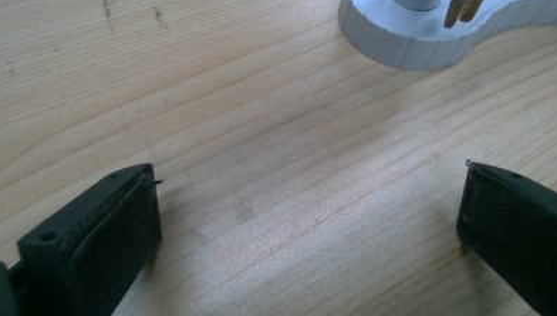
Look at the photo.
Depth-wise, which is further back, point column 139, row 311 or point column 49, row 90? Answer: point column 49, row 90
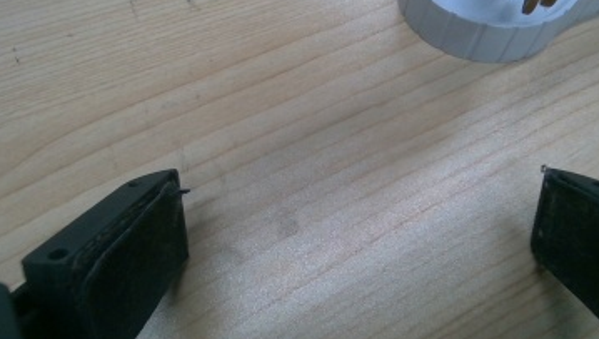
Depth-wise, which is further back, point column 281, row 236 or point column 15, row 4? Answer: point column 15, row 4
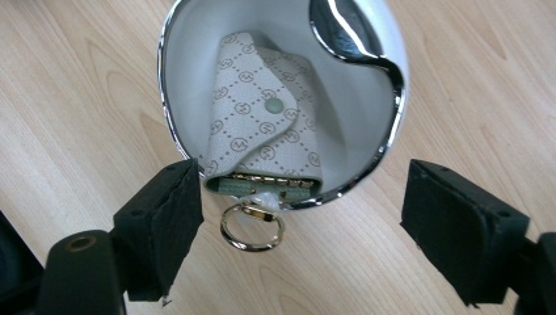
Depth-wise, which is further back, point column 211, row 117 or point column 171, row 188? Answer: point column 211, row 117
